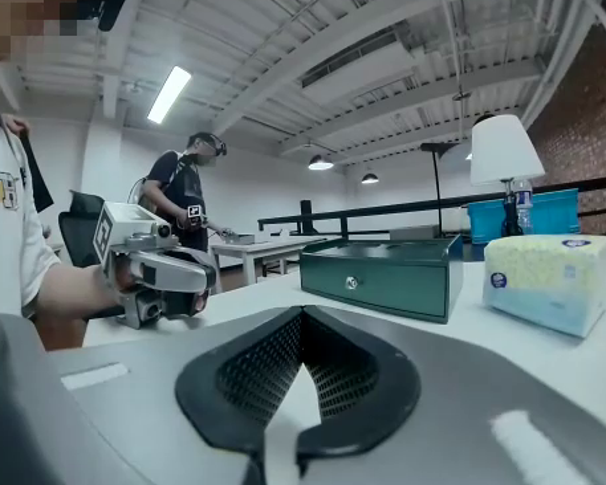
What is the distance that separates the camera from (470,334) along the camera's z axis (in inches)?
8.00

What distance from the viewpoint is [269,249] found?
4.379 feet

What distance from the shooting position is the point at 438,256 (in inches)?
10.18

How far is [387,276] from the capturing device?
30.0 cm

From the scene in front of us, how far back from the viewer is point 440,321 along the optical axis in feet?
0.82

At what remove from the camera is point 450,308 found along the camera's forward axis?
9.97 inches

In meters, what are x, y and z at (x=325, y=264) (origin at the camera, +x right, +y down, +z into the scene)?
(0.047, 0.046, 0.422)

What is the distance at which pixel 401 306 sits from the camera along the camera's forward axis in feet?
0.96

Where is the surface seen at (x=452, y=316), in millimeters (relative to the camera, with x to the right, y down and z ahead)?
(223, 117, 259)

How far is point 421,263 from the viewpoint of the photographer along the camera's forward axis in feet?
0.84

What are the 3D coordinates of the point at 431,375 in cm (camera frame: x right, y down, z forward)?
(3.2, 3.5, 4.3)

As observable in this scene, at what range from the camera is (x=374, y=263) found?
0.32m
